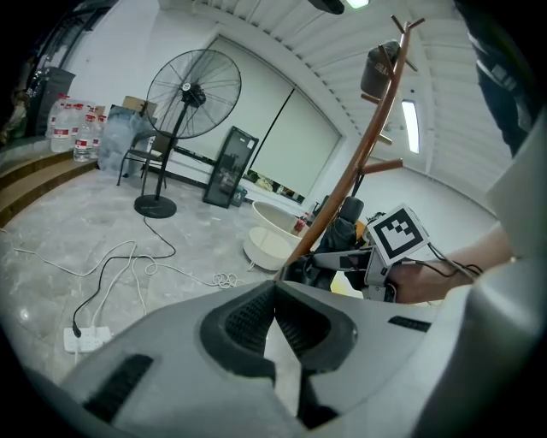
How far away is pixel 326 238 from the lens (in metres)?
0.26

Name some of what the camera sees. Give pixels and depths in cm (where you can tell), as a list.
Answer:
- brown coat stand (363, 155): 22.7 cm
- white power strip (85, 340)

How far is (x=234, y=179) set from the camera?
5.542 feet

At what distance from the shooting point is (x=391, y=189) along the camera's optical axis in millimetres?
2576

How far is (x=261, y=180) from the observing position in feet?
8.39

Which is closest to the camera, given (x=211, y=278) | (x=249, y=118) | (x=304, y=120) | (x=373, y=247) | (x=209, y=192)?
(x=373, y=247)

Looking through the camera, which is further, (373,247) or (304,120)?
(304,120)

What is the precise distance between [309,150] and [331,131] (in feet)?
2.81

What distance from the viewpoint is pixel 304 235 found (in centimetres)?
30.2

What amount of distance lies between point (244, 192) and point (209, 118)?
1332 mm

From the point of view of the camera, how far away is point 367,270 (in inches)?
6.08

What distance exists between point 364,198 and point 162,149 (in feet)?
14.23

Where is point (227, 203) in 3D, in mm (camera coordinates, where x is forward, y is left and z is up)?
(1815, 670, 225)

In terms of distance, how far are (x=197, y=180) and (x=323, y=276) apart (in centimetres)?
233.7

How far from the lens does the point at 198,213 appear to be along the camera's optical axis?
133.9 centimetres

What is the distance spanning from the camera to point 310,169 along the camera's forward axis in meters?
3.10

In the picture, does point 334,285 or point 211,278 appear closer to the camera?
point 211,278

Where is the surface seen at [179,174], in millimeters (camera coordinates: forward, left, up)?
(1769, 1543, 713)
